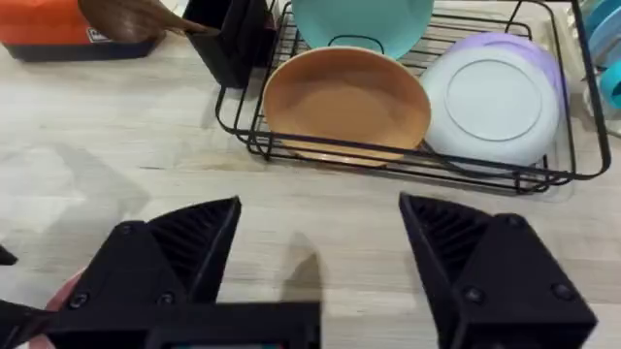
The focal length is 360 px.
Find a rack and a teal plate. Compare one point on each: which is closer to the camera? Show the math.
Rack: pixel (522, 179), depth ≈ 43.3 cm
Teal plate: pixel (380, 25), depth ≈ 47.9 cm
Depths: 43.3 < 47.9
Closer: rack
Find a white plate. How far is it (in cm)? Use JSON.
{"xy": [492, 96], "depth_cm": 42.9}
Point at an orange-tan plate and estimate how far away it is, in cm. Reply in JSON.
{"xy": [343, 95], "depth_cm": 38.0}
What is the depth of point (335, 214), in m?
0.431
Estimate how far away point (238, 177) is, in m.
0.455
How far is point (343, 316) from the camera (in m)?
0.383
